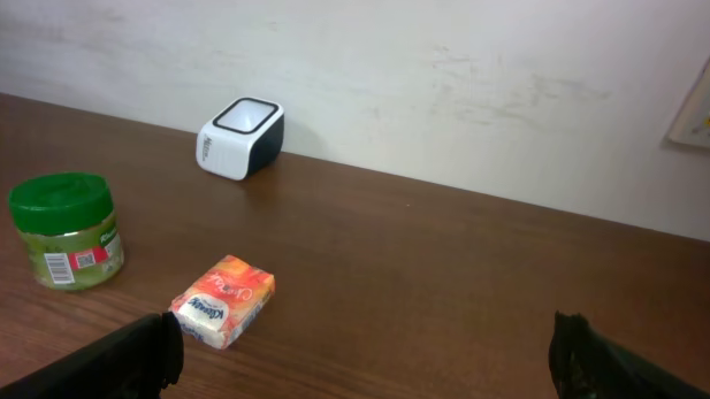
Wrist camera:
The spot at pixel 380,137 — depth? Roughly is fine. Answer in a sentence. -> The z-distance from the camera to the spot at pixel 380,137 is 62 cm.
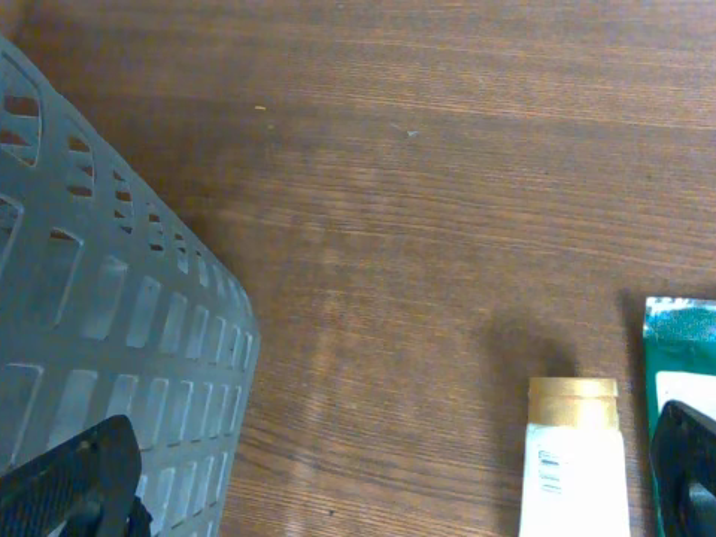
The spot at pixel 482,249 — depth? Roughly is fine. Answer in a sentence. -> The z-distance from the camera to the spot at pixel 482,249 is 33 cm.
